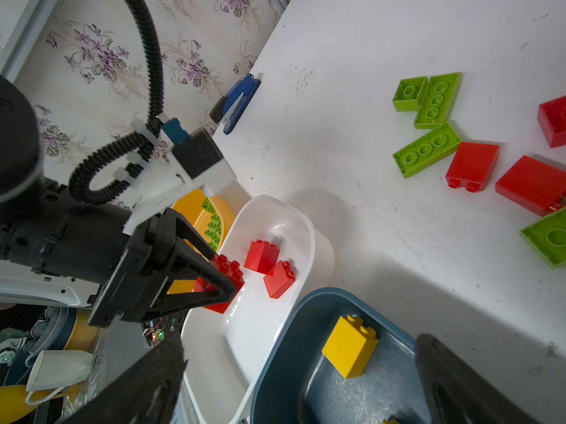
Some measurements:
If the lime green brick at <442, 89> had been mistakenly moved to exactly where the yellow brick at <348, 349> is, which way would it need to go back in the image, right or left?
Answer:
Right.
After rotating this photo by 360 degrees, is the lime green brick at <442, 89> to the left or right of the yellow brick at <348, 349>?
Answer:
Right.
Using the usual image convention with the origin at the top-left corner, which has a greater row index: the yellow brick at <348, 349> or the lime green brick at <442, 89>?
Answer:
The yellow brick.
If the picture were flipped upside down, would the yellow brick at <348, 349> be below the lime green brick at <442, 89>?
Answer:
No.
